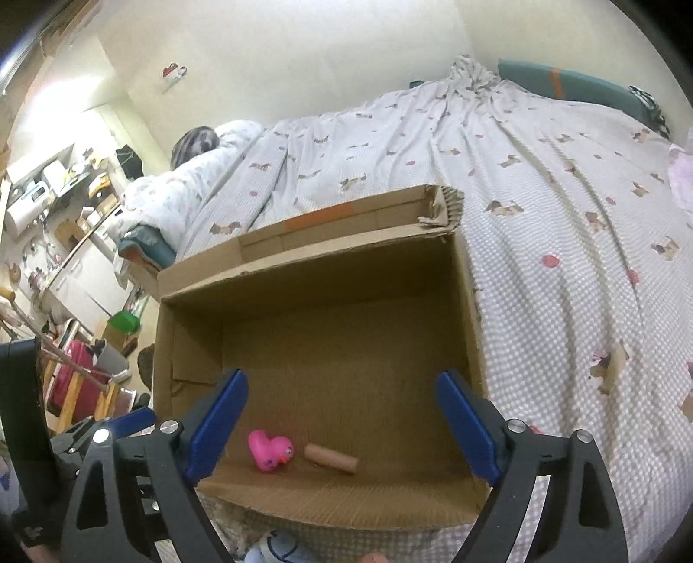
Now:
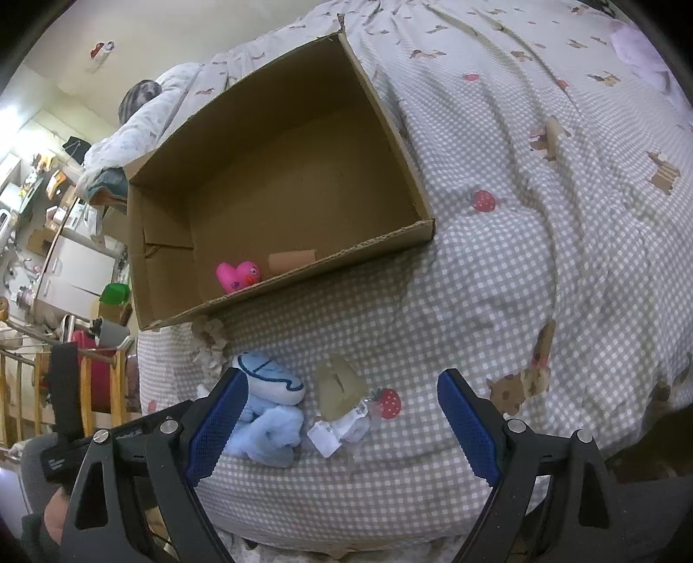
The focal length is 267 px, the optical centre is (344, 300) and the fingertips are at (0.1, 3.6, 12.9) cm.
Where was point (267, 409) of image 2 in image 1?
out of view
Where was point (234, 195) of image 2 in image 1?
[278, 353]
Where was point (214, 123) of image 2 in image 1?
[274, 285]
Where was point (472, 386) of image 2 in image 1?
out of view
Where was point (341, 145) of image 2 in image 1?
[410, 345]
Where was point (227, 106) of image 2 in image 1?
[295, 274]
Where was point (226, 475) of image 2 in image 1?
out of view
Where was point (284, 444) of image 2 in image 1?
out of view
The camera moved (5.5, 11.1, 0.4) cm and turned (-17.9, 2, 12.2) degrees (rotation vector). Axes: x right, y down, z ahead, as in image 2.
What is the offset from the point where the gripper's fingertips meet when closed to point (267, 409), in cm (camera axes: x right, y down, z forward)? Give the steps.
Match in image 1: out of view, so can't triangulate
Depth by eye ≈ 19.7 cm
Right of the camera ≈ -6.3 cm
Down from the camera ≈ 8.9 cm
From the fingertips = (right, down, depth) - fingertips = (-6.3, 8.9, 19.7) - (0.1, 3.6, 12.9) = (-6.4, 5.3, 6.8) cm
Between the fingers? no
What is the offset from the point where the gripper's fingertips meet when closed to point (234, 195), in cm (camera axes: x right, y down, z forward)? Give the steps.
Match in image 1: (278, 353)
Lens distortion: too large to triangulate
Depth by eye ≈ 28.6 cm
Right of the camera ≈ -13.4 cm
Down from the camera ≈ -12.8 cm
From the fingertips = (right, down, depth) - fingertips = (-13.4, -12.8, 28.6) - (0.1, 3.6, 12.9) = (-13.5, -16.4, 15.7) cm
Between the fingers? no
